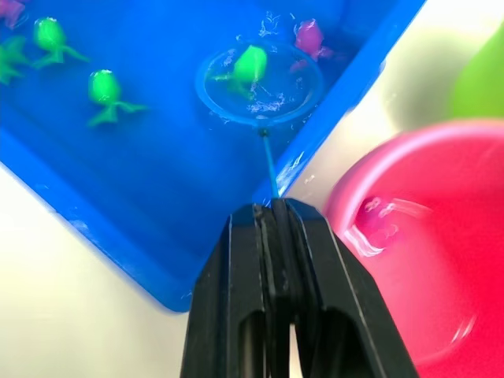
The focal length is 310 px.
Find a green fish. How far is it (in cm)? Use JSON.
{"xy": [250, 61], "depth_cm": 19.4}
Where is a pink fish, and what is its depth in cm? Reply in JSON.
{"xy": [309, 34], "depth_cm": 20.7}
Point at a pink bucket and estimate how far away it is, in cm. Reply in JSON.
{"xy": [425, 259], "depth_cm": 18.2}
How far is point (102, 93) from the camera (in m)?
0.20
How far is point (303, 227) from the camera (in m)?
0.07
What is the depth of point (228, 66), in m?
0.20
